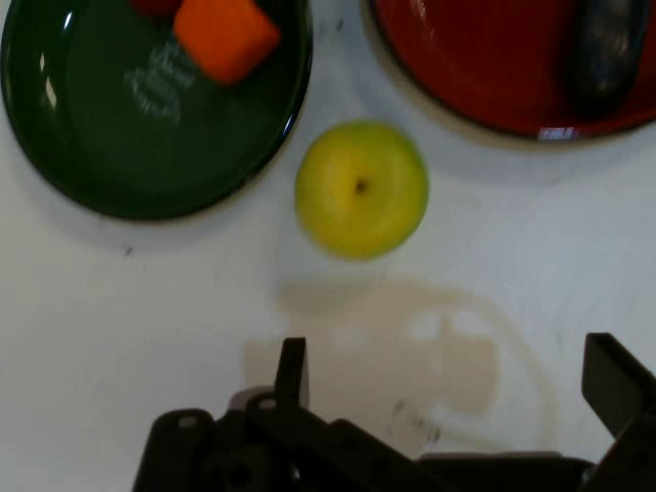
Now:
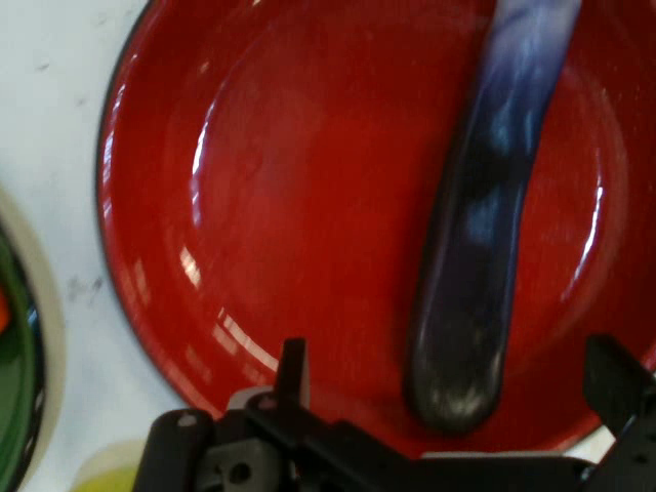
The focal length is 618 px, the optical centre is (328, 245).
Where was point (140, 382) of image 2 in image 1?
[362, 98]
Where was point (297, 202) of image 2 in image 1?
out of view
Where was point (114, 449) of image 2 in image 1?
hidden
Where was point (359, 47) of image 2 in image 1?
out of view
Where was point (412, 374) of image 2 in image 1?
[572, 66]
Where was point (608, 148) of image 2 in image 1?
out of view
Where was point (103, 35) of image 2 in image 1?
out of view
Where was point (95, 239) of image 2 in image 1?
out of view
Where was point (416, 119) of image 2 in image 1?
out of view
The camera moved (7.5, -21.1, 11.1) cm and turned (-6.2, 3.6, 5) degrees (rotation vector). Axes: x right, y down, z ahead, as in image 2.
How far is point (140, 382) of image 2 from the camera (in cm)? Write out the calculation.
Match in image 1: (362, 98)
Lens distortion: small
Without the rotation = (362, 98) rotated by (6.2, -3.6, -5) degrees = (307, 25)
Disparity in y = 25 - 382 = -357 px
Pixels from centre = 25 - 245 = -220 px
Depth = (focal length * move down - pixels from centre * move ahead) / disparity = (618 * (-21.1) - (-220) * 11.1) / (-357) = (-13039.8 - (-2442)) / (-357) = -10597.8 / (-357) = 29.7 cm
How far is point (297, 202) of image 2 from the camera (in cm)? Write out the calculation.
Match in image 1: out of view, so can't triangulate
Depth by eye ≈ 28.1 cm
